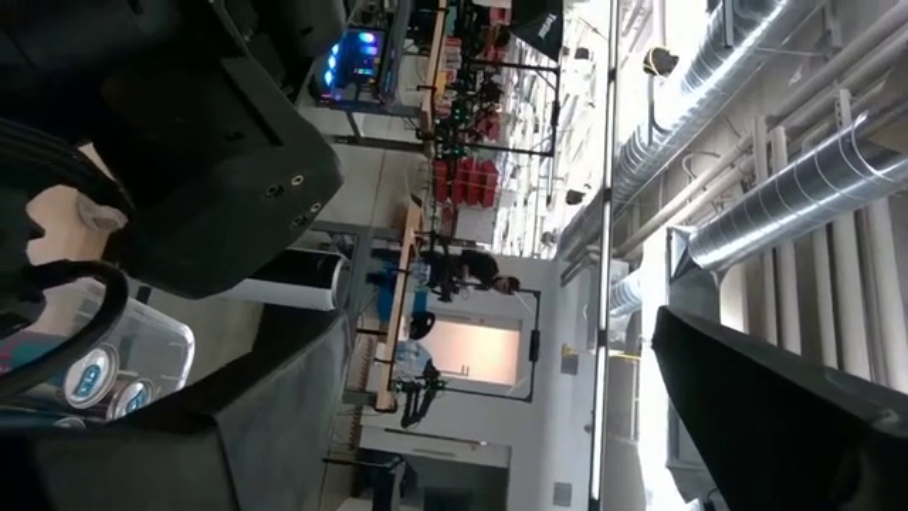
> Teleop question: on the wrist feed, do I drive up or down to aim at the can at pixel <131, 395>? Reply in plain English.
Go down to aim at the can at pixel <131, 395>.
> Looking down the gripper's axis, how far ahead of the tips is the can at pixel <131, 395>? Report lengths in inches. Reply in plain English.
9.7 inches forward.
> The can at pixel <131, 395>, relative to the gripper: left side or right side? Reply in plain English.
The answer is left.
